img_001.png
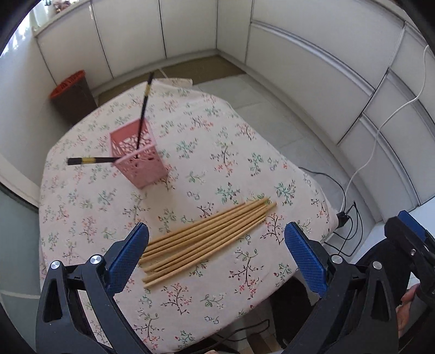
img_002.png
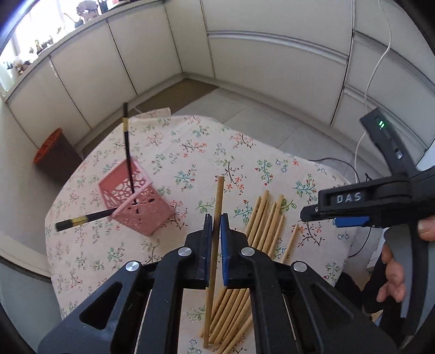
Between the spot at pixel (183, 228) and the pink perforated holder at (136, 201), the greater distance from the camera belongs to the spot at pixel (183, 228).
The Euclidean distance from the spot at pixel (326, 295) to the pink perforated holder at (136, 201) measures two hundred four millimetres.
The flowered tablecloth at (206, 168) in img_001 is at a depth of three hundred twenty-two millimetres.
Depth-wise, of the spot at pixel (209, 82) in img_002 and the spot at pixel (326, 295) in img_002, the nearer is the spot at pixel (326, 295) in img_002.
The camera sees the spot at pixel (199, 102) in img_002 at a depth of nine hundred forty-four millimetres.
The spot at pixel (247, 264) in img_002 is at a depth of seventy-two millimetres.
